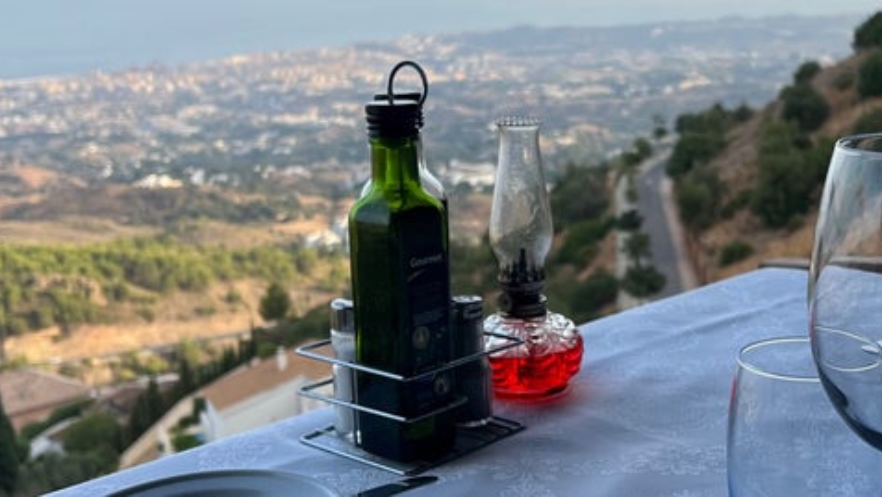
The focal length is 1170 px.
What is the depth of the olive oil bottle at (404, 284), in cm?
84.3
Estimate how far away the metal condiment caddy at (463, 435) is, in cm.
88.8
